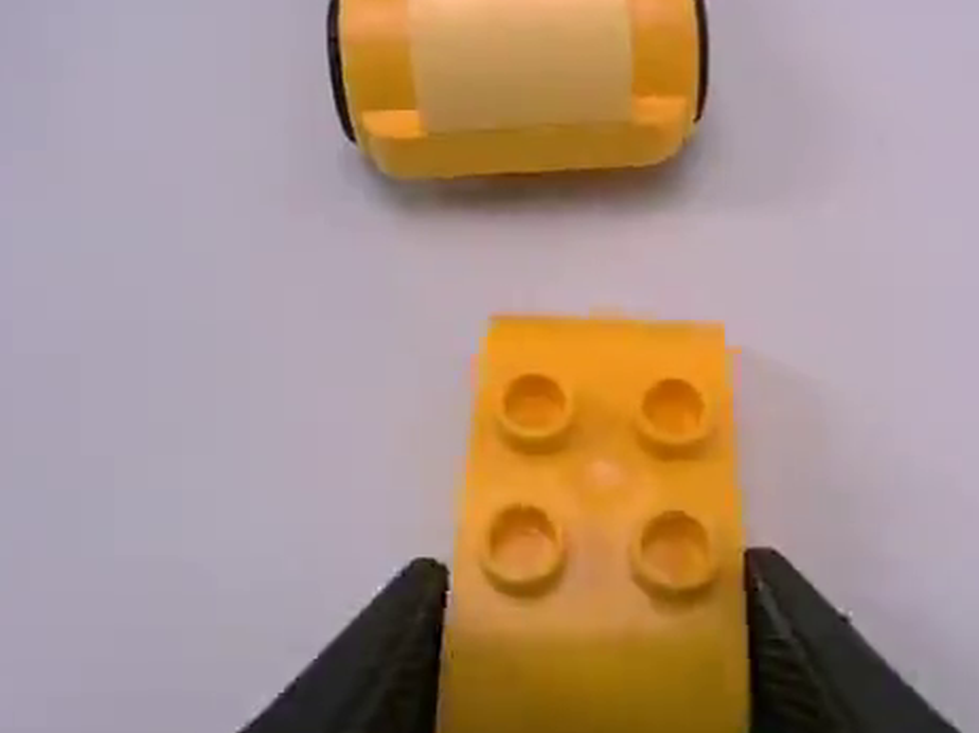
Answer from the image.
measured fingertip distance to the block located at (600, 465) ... 17 mm
